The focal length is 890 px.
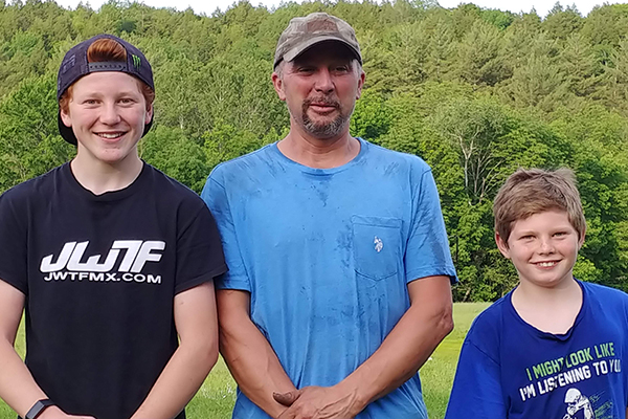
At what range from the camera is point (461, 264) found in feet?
188

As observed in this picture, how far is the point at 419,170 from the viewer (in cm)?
373

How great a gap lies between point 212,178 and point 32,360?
102cm

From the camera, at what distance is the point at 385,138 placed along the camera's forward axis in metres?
65.7

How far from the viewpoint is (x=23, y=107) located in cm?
5853

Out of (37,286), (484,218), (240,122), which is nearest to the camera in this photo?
(37,286)

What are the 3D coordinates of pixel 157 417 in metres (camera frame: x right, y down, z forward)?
(-0.57, 0.75, 3.24)

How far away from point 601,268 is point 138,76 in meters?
58.3

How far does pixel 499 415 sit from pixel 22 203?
6.50ft

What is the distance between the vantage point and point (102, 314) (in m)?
3.32

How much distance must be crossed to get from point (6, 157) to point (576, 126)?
135 feet

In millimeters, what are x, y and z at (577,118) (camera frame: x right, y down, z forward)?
(20510, -7054, 69562)

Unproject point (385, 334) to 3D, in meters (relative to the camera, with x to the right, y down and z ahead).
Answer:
(0.29, 0.50, 3.60)

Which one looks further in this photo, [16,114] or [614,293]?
[16,114]

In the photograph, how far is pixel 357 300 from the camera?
3.56m

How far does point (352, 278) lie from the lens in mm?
3562

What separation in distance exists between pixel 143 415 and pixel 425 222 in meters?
1.34

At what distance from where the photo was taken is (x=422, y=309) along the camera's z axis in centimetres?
357

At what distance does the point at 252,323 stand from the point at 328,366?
35 centimetres

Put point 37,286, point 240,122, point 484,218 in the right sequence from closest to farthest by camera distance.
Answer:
1. point 37,286
2. point 484,218
3. point 240,122

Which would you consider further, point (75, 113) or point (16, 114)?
point (16, 114)

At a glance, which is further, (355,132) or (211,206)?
(355,132)

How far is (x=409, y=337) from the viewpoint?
3.51m
